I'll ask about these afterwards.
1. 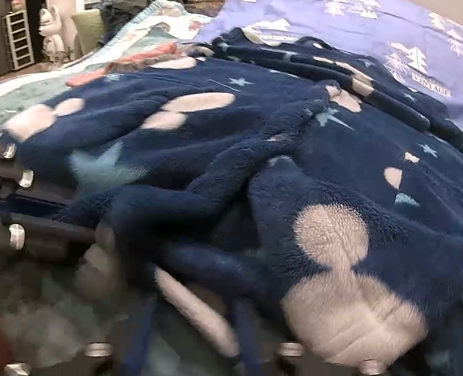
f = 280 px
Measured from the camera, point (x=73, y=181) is 140 mm away.
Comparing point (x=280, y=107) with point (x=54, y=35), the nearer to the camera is point (x=280, y=107).
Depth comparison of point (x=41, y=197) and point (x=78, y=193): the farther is point (x=78, y=193).
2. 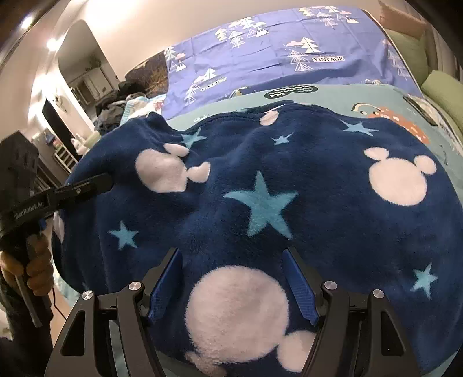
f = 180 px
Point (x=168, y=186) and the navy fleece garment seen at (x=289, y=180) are 104 mm apart.
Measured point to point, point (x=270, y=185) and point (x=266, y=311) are 90 mm apart.
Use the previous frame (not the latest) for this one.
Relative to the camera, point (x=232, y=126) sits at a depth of 173 mm.
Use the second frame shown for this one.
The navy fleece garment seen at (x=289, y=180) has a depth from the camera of 133 mm.
